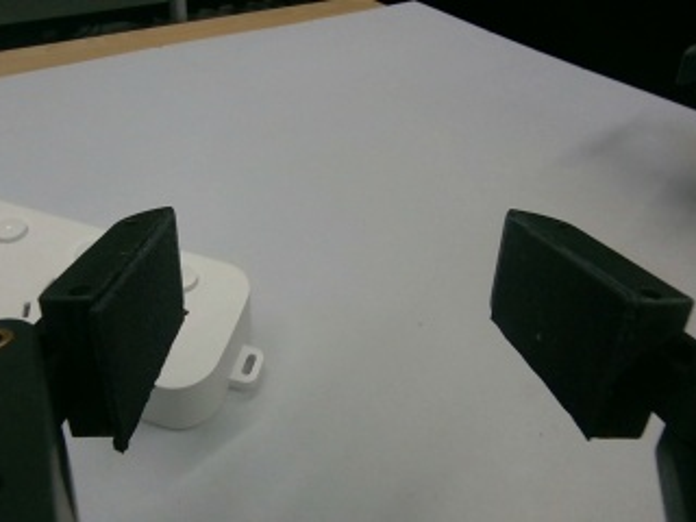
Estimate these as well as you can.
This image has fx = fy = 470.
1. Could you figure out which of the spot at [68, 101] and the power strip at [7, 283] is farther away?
The spot at [68, 101].
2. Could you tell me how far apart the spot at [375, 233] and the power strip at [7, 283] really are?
20 cm.
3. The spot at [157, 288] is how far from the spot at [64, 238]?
15 cm.
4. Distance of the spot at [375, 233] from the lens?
30 cm.
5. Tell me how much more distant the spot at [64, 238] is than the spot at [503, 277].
10 cm.
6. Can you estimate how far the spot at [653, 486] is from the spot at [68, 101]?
43 cm.
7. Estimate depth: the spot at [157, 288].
9 cm.
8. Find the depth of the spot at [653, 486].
21 cm.
